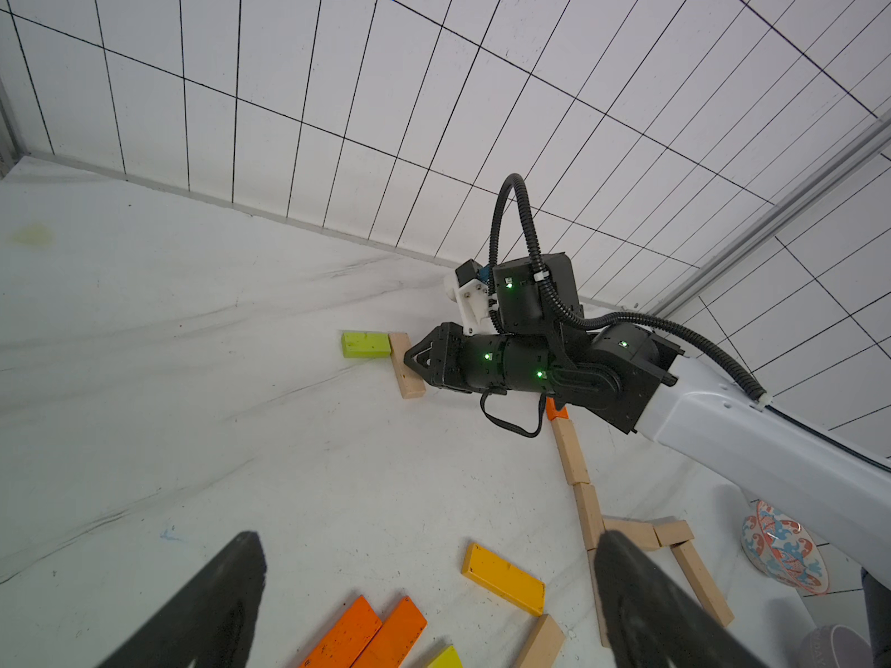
wrist camera: gripper needs up or down to point at the yellow block located at x=486, y=566?
=> Down
For the green block located at x=364, y=344, what's the left/right correction for the gripper (cm)? Roughly is fine. Spell it out.
=> Seven centimetres to the left
Still short of the yellow block located at x=486, y=566 after the jaws advance 30 centimetres straight ahead?
=> Nope
What's the approach-axis offset to the green block located at x=364, y=344 from the fingertips (cm)? Roughly is fine. Spell it out.
=> Thirty-six centimetres
